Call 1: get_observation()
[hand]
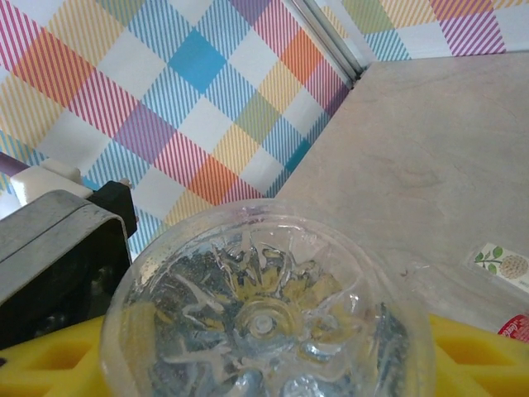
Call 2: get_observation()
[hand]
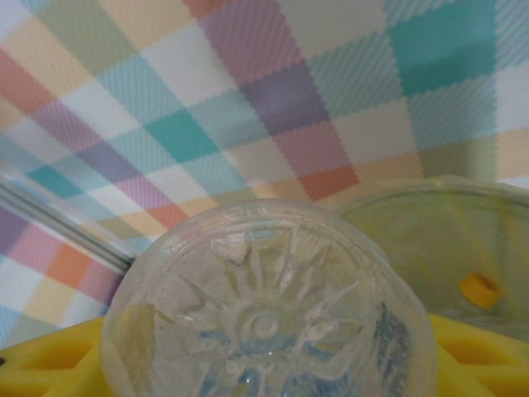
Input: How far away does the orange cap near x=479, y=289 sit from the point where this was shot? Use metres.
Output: 0.289 meters.
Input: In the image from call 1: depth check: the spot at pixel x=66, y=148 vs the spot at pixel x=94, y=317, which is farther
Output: The spot at pixel x=66, y=148.
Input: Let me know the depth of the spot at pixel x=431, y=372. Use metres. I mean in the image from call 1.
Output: 0.063 meters.
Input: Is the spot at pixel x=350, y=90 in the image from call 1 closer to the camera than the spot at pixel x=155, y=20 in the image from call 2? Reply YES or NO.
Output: NO.
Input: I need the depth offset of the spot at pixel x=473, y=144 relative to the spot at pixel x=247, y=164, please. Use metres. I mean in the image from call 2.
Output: -0.106 meters.
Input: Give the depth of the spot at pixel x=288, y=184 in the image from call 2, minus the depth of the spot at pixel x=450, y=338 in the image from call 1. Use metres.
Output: 0.461 meters.
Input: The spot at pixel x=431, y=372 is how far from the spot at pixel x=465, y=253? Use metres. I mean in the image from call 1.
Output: 0.401 meters.
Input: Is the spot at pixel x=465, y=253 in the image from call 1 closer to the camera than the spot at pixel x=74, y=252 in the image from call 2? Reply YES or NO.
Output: YES.
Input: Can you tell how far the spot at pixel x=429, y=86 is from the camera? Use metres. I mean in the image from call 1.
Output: 0.582 meters.
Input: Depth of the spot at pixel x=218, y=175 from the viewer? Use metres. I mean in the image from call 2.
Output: 0.546 meters.
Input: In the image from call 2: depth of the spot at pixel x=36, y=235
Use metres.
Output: 0.737 meters.
